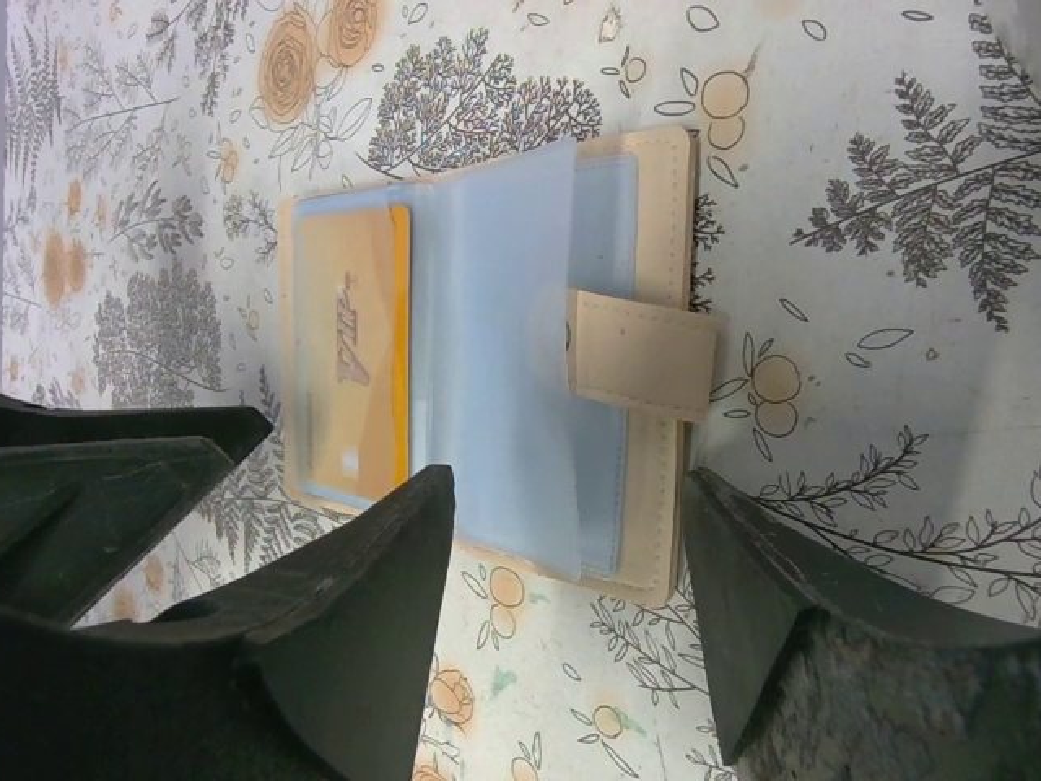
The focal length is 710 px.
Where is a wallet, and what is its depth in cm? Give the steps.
Pixel: (500, 349)
Opposite edges: (495, 160), (506, 557)
Size in the image = √((506 − 495)² + (557 − 160)²) = 397 px
Actual size ≈ 10.3 cm
Distance = focal length × actual size / size in the image = 710 × 10.3 / 397 = 18.4 cm
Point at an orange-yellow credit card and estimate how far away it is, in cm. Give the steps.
Pixel: (350, 292)
Opposite edges: (351, 212), (351, 503)
Size in the image = 503 − 212 = 291 px
Actual size ≈ 9.0 cm
Distance = focal length × actual size / size in the image = 710 × 9.0 / 291 = 22.0 cm
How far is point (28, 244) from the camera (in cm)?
45.7
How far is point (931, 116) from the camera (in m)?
0.121
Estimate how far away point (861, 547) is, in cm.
13.2
